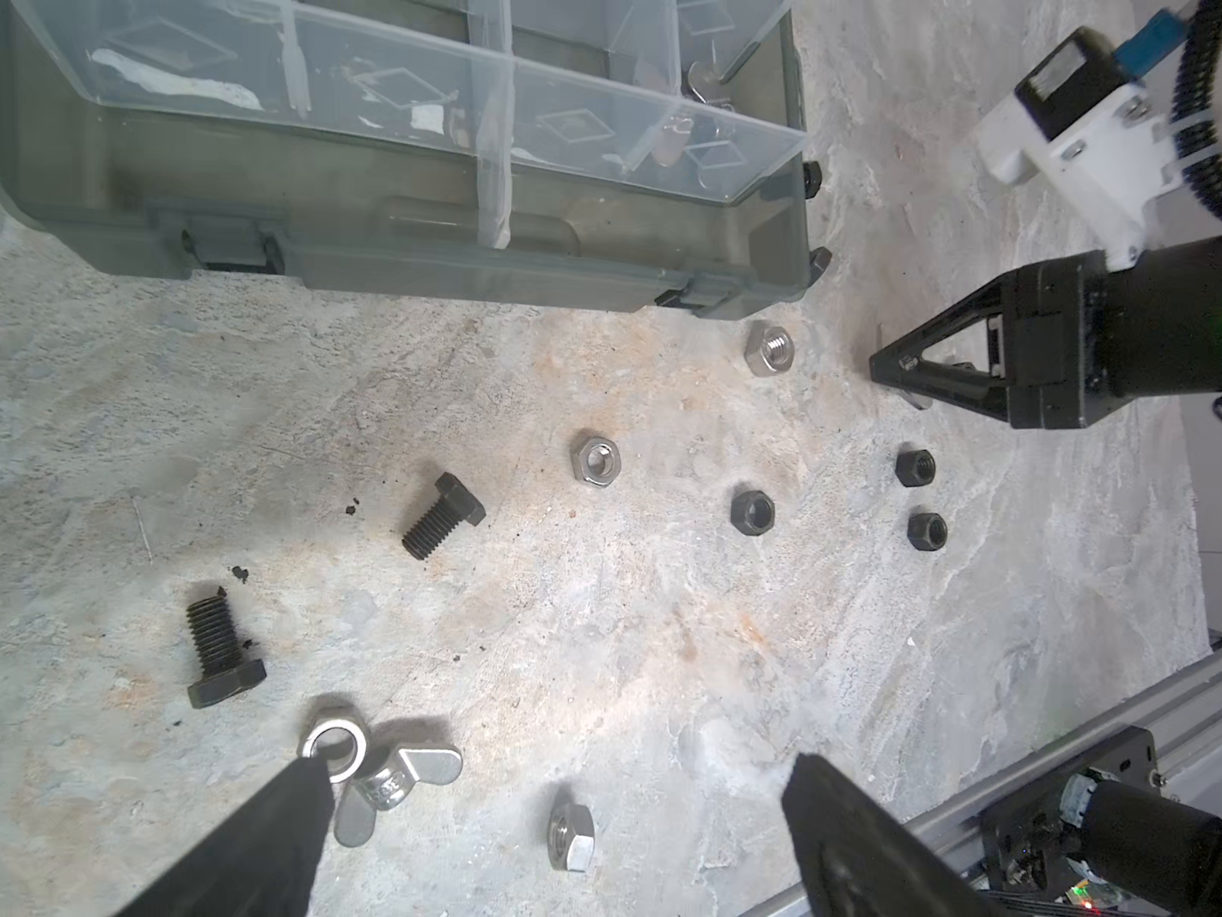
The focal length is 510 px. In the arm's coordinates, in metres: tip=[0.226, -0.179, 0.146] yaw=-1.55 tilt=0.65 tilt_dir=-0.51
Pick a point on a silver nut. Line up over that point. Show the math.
Silver nut: at (571, 826)
Spot straight below the gripper: (439, 637)
Gap right in the image ≈ 0.057 m
Gap up in the image ≈ -0.078 m
Image right, in the arm's axes = (cos(yaw), sin(yaw)) = (cos(-1.55), sin(-1.55)) = (0.021, -1.000)
Image up, in the arm's axes = (-sin(yaw), cos(yaw)) = (1.000, 0.021)
Move = gap right × image right + gap up × image up = 0.057 × (0.021, -1.000) + (-0.078) × (1.000, 0.021) = (-0.077, -0.059) m
Goal = tip + move = (0.226, -0.179) + (-0.077, -0.059) = (0.149, -0.238) m
Distance to move = √((-0.077)² + (-0.059)²) = 0.097 m
Lined up before the move (within 0.02 m)? 0.097 ≥ 0.02, so no
